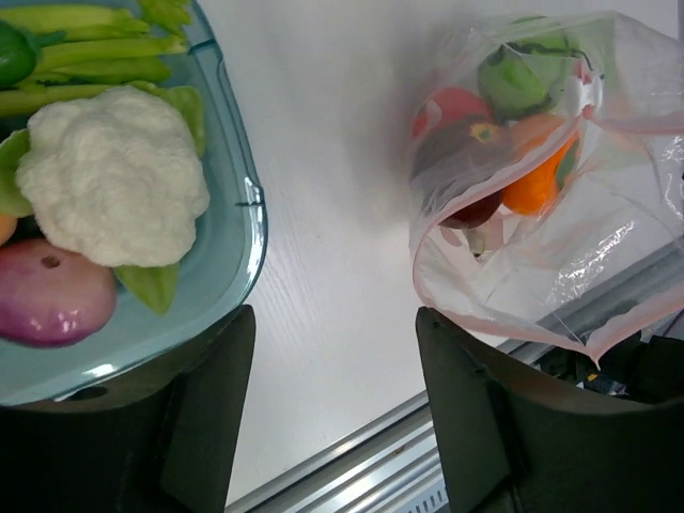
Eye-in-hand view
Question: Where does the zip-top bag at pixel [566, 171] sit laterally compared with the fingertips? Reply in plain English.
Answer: Measured sideways from the fingers, the position of the zip-top bag at pixel [566, 171] is 19.0 centimeters to the right.

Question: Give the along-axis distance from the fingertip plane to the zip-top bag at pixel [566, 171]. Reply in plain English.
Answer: In the pointing direction, the distance still to close between the jaws and the zip-top bag at pixel [566, 171] is 20.5 centimeters.

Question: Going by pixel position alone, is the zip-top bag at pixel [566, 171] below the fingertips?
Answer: No.

